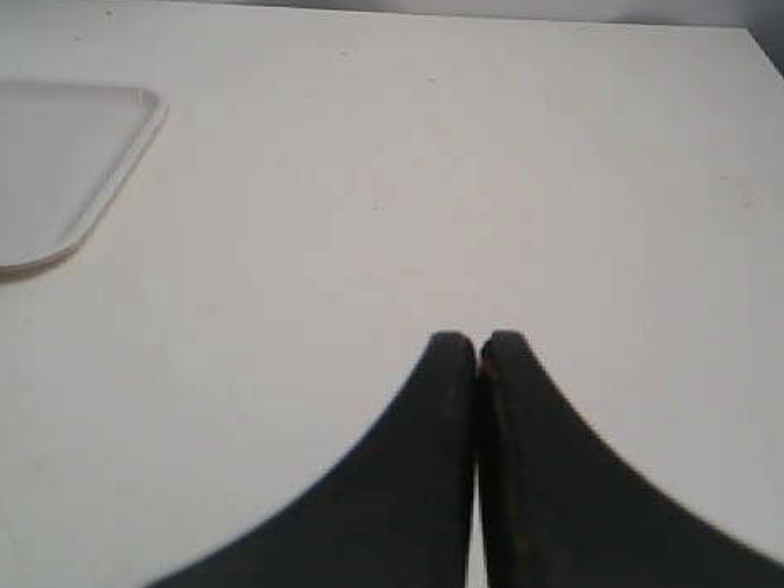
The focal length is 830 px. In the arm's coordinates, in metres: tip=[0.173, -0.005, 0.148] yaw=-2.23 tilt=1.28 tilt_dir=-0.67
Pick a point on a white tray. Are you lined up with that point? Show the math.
White tray: pixel (31, 157)
Going straight down, the gripper lands: below the image
Offset right in the image ≈ -0.238 m
Offset up in the image ≈ 0.323 m
Image right, in the arm's axes = (cos(yaw), sin(yaw)) = (cos(-2.23), sin(-2.23)) = (-0.612, -0.790)
Image up, in the arm's axes = (-sin(yaw), cos(yaw)) = (0.790, -0.612)
Move = offset right * image right + offset up * image up = -0.238 * (-0.612, -0.790) + 0.323 * (0.790, -0.612) = (0.401, -0.010) m
Goal = tip + move = (0.173, -0.005) + (0.401, -0.010) = (0.574, -0.015) m
Length of the move = sqrt(0.401^2 + (-0.010)^2) = 0.401 m
Lined up (within 0.02 m)? 0.401 >= 0.02, so no
